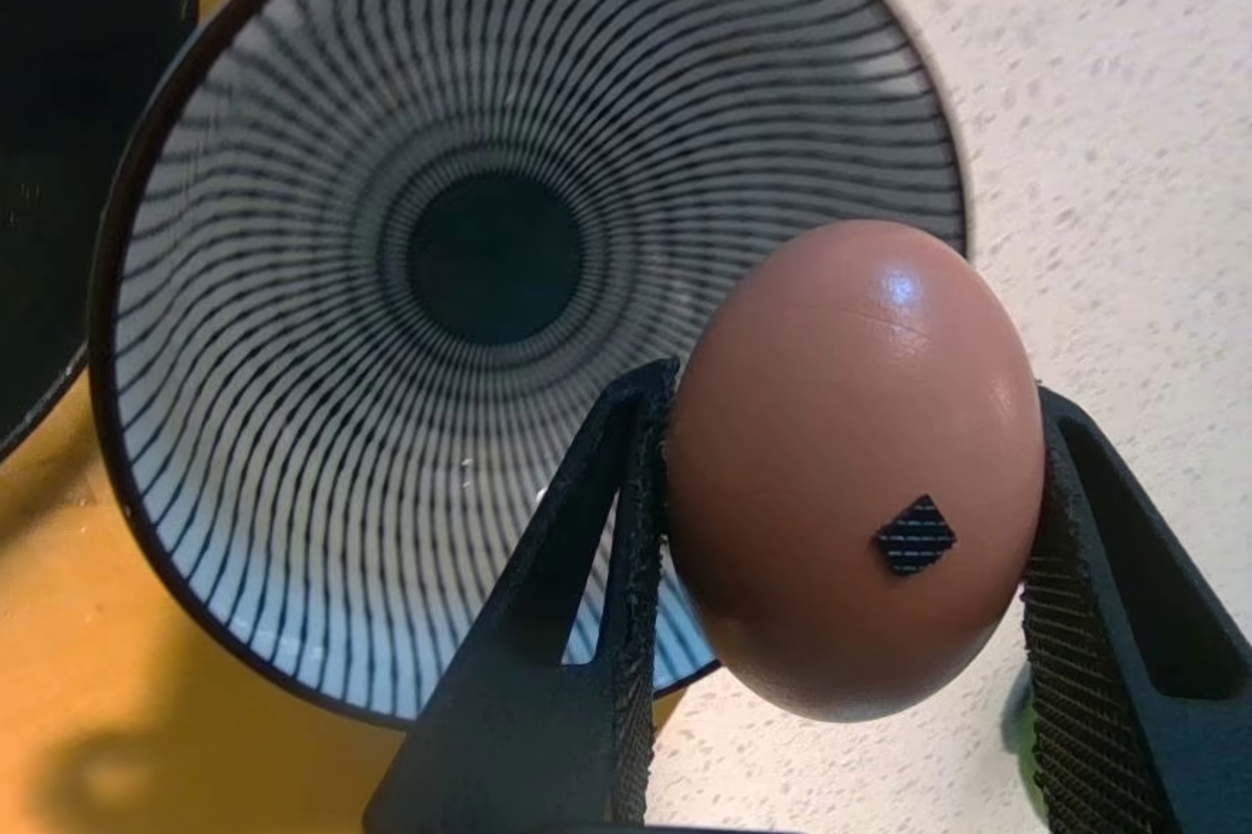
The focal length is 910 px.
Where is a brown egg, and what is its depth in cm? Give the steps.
Pixel: (859, 401)
Endpoints: (669, 470), (1043, 470)
Size in the image = 1043 − 669 = 374 px
Real size ≈ 4.1 cm
Distance from the camera = focal length × real size / size in the image = 910 × 4.1 / 374 = 10.0 cm
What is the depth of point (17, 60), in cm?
10.2
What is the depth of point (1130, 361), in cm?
28.2
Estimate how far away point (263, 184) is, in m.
0.104
